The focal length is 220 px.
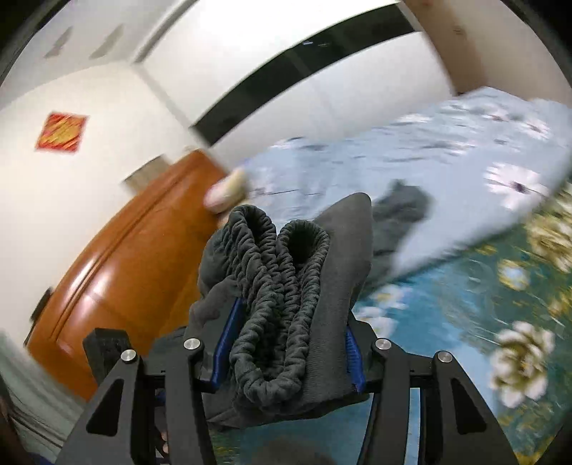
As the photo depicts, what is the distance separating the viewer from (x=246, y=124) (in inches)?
61.66

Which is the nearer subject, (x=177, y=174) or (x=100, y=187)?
(x=100, y=187)

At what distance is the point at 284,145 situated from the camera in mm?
1081

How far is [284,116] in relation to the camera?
1.483 metres

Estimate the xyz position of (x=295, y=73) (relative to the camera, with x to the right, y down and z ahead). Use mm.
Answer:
(71, -1245, 1229)

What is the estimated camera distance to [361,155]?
97.6cm

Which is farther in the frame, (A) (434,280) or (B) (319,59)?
(B) (319,59)

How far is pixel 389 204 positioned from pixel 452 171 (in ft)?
0.887

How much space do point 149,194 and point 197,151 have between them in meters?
0.539

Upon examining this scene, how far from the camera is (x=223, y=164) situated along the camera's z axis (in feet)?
6.054

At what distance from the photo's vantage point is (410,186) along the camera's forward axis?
53.8cm

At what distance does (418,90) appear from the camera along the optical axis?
109.2 centimetres

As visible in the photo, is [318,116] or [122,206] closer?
[122,206]

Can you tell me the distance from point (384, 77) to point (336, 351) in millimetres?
1769

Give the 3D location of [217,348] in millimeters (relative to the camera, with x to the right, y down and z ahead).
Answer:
(-26, 40, 75)

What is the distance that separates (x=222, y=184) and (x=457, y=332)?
1.263m

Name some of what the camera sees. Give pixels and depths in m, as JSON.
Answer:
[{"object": "bed", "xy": [447, 286], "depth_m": 0.370}]

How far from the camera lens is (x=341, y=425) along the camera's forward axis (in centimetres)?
30.9
